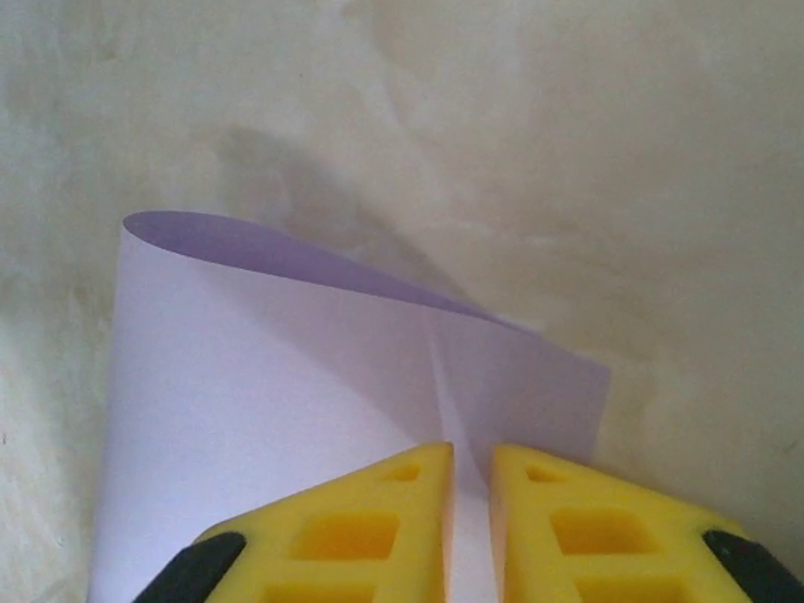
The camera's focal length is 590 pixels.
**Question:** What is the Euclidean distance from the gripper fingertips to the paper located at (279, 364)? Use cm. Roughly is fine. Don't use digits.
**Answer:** Four centimetres

